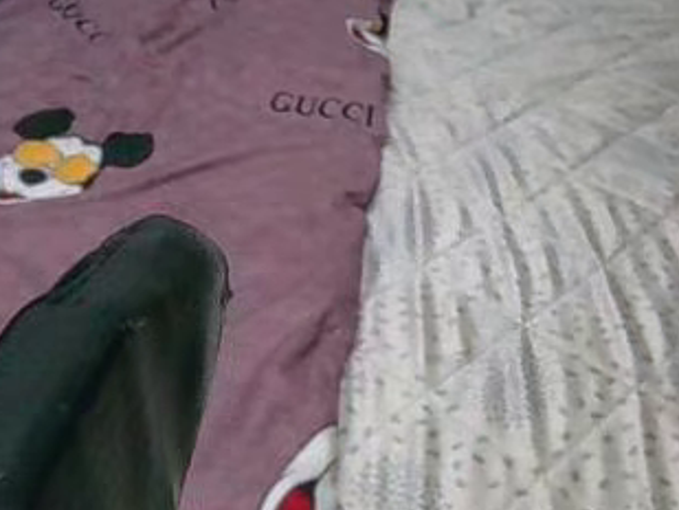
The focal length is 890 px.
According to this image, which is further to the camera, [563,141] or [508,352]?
[563,141]

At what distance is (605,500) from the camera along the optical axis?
1.733ft

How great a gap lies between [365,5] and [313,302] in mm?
479

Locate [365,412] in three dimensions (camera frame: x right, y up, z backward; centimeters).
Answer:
(1.9, -10.2, -58.8)

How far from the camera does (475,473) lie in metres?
0.55

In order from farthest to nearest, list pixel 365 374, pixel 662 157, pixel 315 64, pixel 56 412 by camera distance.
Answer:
pixel 315 64
pixel 662 157
pixel 365 374
pixel 56 412

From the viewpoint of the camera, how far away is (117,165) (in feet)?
2.56

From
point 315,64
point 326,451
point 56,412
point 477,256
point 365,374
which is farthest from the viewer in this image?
point 315,64

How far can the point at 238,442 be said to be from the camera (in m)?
0.54

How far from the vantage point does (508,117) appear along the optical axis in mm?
860

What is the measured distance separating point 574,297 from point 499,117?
259 mm

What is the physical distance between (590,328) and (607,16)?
0.54 meters

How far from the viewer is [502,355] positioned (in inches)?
24.47

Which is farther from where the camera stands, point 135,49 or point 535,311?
point 135,49

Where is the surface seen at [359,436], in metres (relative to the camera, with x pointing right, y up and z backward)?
(0.014, -0.115, -0.573)

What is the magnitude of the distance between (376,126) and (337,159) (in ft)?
0.23

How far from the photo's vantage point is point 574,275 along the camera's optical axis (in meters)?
0.68

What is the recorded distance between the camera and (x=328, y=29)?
3.104 feet

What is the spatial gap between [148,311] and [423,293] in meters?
0.60

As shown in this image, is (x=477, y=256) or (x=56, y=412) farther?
(x=477, y=256)

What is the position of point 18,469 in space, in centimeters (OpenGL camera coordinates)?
(-2.1, -1.4, -6.1)

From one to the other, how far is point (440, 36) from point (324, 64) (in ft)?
0.56

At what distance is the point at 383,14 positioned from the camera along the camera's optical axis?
3.275 feet
